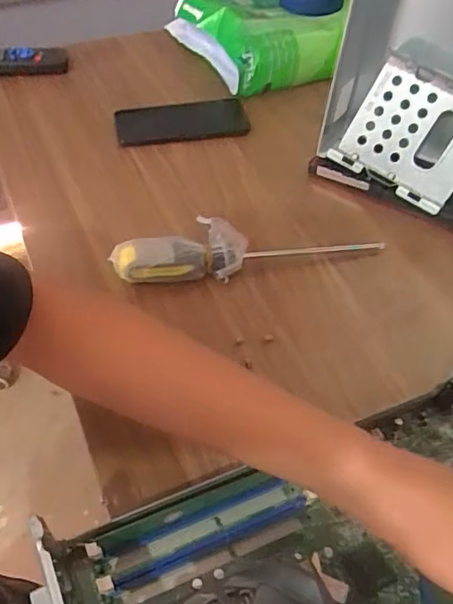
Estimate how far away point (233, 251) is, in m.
0.49
